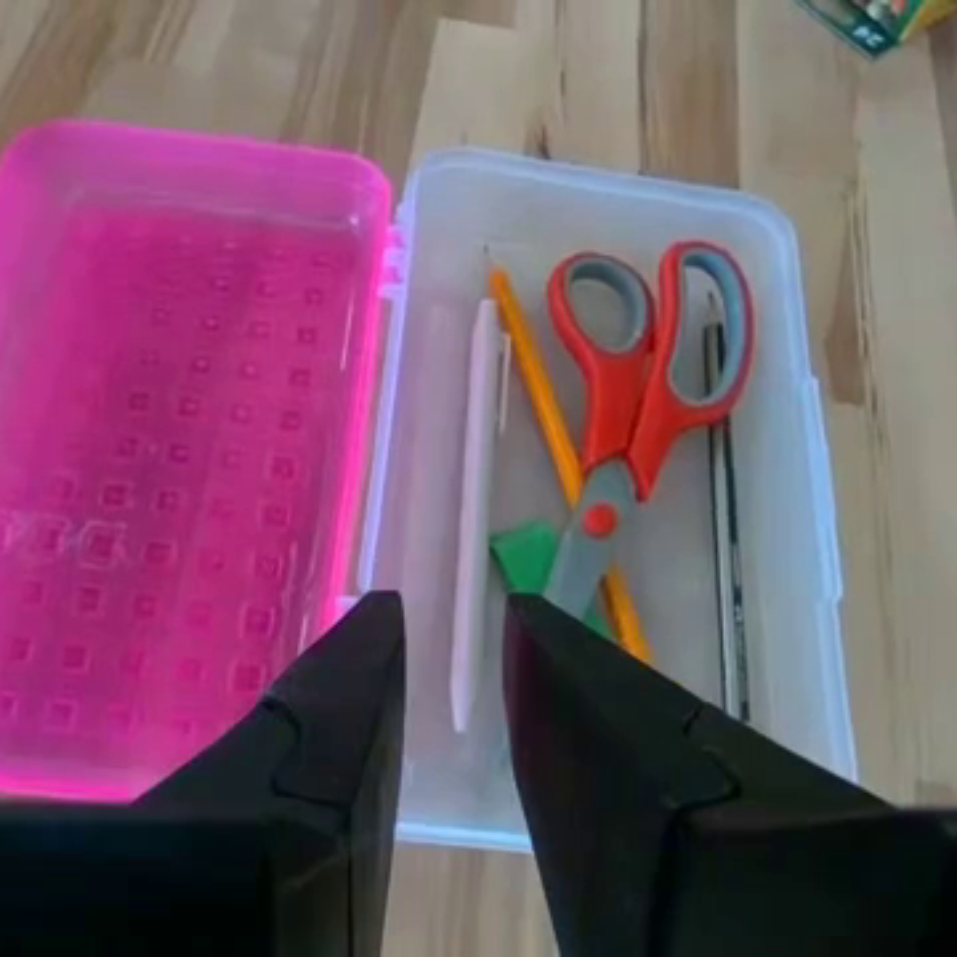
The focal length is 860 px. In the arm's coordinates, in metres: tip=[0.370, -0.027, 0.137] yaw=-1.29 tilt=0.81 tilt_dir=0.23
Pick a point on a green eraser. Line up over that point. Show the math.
Green eraser: at (522, 546)
Where the gripper would land: (401, 788)
Error right in the picture ≈ 0.037 m
Error up in the picture ≈ 0.071 m
Picture right, in the arm's axes = (cos(yaw), sin(yaw)) = (cos(-1.29), sin(-1.29)) = (0.277, -0.961)
Picture up, in the arm's axes = (-sin(yaw), cos(yaw)) = (0.961, 0.277)
Move = error right × picture right + error up × picture up = 0.037 × (0.277, -0.961) + 0.071 × (0.961, 0.277) = (0.078, -0.016) m
Target = tip + move = (0.370, -0.027) + (0.078, -0.016) = (0.448, -0.043) m
Length of the move = √(0.078² + (-0.016)²) = 0.080 m
Already lined up (within 0.02 m)? 0.080 ≥ 0.02, so no
